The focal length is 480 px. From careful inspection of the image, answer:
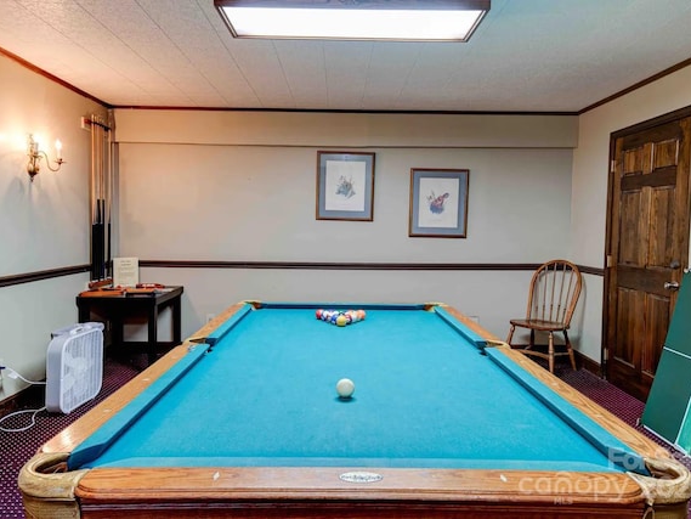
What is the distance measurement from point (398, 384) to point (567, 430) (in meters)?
0.53

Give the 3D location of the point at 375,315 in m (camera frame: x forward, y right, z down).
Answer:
(2.89, 0.18, 0.34)

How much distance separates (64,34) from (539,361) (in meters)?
4.19

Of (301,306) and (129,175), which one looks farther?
(129,175)

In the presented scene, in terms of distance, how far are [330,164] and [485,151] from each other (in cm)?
141

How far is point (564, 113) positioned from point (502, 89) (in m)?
1.03

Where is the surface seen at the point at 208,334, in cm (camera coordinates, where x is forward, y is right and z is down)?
(212, -61, 33)

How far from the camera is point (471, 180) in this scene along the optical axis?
14.3 feet

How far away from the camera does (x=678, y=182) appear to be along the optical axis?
300cm

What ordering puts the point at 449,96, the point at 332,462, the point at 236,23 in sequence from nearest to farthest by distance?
1. the point at 332,462
2. the point at 236,23
3. the point at 449,96

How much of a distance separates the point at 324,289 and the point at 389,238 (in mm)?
752

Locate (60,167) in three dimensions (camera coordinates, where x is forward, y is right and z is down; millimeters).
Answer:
(3550, -2122, -686)

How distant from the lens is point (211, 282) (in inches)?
171

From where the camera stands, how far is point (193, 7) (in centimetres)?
226

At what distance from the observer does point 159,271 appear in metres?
4.33

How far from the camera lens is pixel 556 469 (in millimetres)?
993

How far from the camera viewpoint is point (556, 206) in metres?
4.39

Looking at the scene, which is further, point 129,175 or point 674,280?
point 129,175

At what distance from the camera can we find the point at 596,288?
3.94 m

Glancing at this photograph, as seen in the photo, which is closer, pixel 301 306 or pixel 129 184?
pixel 301 306

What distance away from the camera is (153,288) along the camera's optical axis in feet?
13.1

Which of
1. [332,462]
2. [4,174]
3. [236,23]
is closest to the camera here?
[332,462]

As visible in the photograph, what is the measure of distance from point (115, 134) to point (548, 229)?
398 cm
